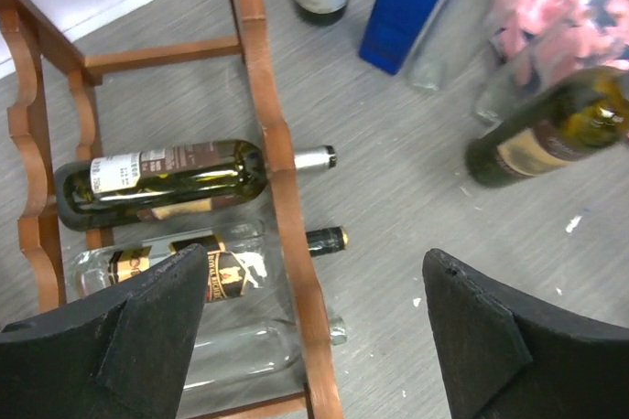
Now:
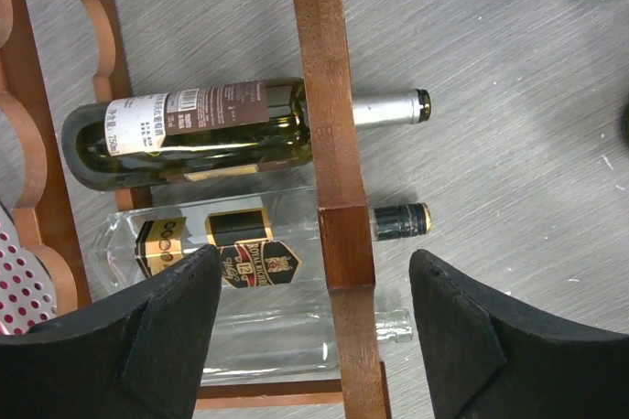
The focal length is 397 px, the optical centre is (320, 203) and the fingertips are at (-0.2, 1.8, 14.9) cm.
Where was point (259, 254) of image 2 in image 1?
[214, 266]
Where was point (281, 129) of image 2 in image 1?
[228, 173]
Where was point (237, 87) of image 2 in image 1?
[194, 145]
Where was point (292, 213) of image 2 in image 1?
[240, 233]
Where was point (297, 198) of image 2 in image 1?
[242, 225]
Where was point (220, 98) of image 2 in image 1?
[182, 150]
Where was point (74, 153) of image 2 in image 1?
[61, 195]
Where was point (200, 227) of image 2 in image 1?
[164, 250]
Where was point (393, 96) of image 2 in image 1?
[310, 150]
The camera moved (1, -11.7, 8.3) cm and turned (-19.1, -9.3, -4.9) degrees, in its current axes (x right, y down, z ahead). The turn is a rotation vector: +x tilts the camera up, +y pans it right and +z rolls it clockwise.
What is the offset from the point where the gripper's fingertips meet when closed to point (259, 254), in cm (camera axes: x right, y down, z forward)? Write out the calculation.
Match in image 1: (214, 266)
Lens distortion: small
Corrected for the turn = (214, 266) rotated by (19.1, 9.3, 4.9) degrees = (282, 126)
Disparity in y = 126 − 254 = -128 px
Pixels from centre = 126 − 203 = -77 px
Depth = (focal length × move down − pixels from centre × move ahead) / disparity = (397 × (-11.7) − (-77) × 8.3) / (-128) = (-4644.9 − (-639.1)) / (-128) = -4005.8 / (-128) = 31.3 cm
Right of the camera = (x − centre x) × depth / focal length = (259 − 320) × 31.3 / 397 = -4.8 cm
Down from the camera = (y − centre y) × depth / focal length = (254 − 203) × 31.3 / 397 = 4.0 cm
Offset = (right, down, depth) − fingertips = (-4.8, 4.0, 31.3) − (-0.2, 1.8, 14.9) = (-4.6, 2.2, 16.4) cm
Between the fingers? no
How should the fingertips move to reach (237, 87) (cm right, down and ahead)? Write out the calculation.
Match in image 1: (194, 145)
Lens distortion: small
Corrected for the turn = (194, 145) rotated by (19.1, 9.3, 4.9) degrees = (264, -7)
Disparity in y = -7 − 87 = -94 px
Pixels from centre = -7 − 203 = -210 px
Depth = (focal length × move down − pixels from centre × move ahead) / disparity = (397 × (-11.7) − (-210) × 8.3) / (-94) = (-4644.9 − (-1743)) / (-94) = -2901.9 / (-94) = 30.9 cm
Right of the camera = (x − centre x) × depth / focal length = (237 − 320) × 30.9 / 397 = -6.5 cm
Down from the camera = (y − centre y) × depth / focal length = (87 − 203) × 30.9 / 397 = -9.0 cm
Offset = (right, down, depth) − fingertips = (-6.5, -9.0, 30.9) − (-0.2, 1.8, 14.9) = (-6.3, -10.8, 16.0) cm
Between the fingers? no
